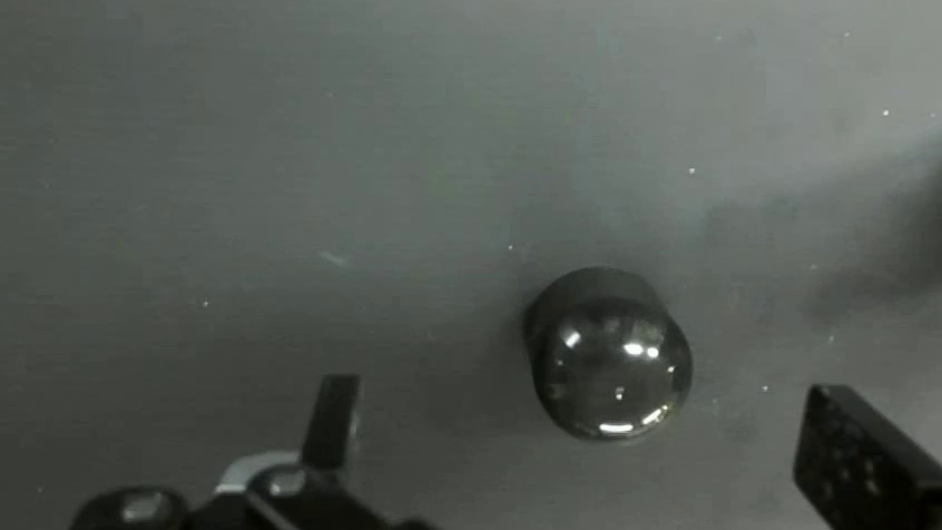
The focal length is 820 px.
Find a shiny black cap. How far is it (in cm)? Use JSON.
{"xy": [608, 347], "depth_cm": 25.6}
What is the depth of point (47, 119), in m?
0.29
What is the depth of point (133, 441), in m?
0.33
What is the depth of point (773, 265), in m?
0.29
